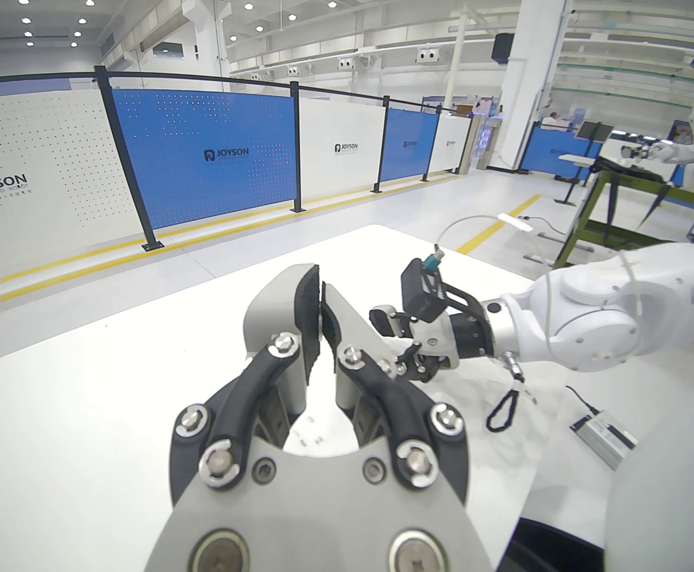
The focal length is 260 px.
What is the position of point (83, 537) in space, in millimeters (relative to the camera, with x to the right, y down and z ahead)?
(-224, 228, 202)

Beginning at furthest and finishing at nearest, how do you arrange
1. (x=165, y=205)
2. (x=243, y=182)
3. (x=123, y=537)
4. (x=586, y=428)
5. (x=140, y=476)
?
1. (x=243, y=182)
2. (x=165, y=205)
3. (x=586, y=428)
4. (x=140, y=476)
5. (x=123, y=537)

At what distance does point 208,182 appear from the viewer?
207.6 centimetres

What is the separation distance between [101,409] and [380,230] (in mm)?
770

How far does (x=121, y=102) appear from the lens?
4.897ft

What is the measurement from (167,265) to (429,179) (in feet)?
13.418

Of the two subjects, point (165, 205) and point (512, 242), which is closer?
point (165, 205)

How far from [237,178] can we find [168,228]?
72.2 cm

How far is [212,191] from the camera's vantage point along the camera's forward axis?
212.8cm

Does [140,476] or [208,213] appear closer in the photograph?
[140,476]

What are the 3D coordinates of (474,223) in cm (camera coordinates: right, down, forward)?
(161.4, -72.3, 281.0)

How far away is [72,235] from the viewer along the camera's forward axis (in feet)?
5.325

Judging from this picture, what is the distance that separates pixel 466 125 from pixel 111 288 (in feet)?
17.742

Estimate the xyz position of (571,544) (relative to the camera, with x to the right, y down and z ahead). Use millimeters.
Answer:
(417, 437, 379)

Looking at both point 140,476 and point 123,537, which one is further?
point 140,476

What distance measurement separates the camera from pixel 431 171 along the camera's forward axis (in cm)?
434.7

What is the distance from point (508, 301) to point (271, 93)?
2716 mm

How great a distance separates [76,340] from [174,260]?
1597 millimetres

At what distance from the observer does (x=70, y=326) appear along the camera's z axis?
126.0cm

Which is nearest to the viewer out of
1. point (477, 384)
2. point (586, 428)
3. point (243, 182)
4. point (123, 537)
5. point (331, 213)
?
point (123, 537)

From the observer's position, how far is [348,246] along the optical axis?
2.358 ft

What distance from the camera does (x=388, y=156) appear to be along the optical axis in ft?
11.605

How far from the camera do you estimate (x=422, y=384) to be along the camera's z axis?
359mm
